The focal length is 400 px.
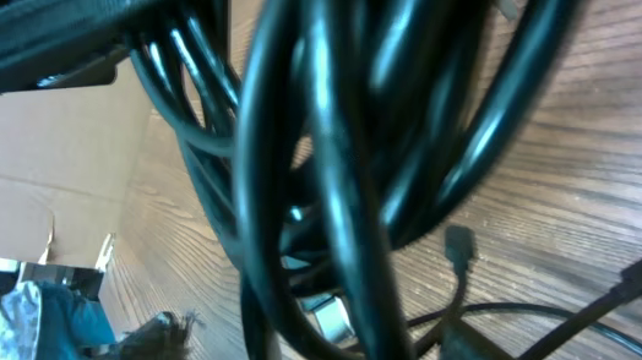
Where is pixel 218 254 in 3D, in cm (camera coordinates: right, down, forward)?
(-12.0, 8.7, 46.4)

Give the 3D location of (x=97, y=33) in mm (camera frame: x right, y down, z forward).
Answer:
(-49, -32, 86)

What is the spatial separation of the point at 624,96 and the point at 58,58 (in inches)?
9.17

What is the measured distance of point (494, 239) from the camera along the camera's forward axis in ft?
0.736

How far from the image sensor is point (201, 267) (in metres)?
0.488

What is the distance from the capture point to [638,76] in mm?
191

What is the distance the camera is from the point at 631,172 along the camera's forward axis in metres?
0.184

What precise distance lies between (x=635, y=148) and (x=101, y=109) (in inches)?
32.56

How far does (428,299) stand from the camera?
0.808 ft

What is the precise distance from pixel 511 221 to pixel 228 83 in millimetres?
186

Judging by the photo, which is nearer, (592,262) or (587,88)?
(592,262)

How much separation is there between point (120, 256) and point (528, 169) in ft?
2.454

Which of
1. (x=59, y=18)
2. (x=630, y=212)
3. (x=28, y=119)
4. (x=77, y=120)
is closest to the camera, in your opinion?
(x=59, y=18)

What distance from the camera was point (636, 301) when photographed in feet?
0.561

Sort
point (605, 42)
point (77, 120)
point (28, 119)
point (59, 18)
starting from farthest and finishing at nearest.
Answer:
1. point (77, 120)
2. point (28, 119)
3. point (605, 42)
4. point (59, 18)

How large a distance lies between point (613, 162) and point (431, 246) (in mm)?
107

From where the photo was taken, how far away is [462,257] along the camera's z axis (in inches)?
9.27

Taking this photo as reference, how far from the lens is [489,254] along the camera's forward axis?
224 mm

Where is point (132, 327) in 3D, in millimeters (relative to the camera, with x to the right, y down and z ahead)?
(-299, 236, 622)

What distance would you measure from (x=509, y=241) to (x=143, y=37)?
0.664 feet

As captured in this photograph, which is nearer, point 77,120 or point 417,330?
point 417,330

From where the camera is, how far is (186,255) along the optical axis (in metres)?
0.528

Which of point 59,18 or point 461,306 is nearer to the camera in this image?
point 59,18
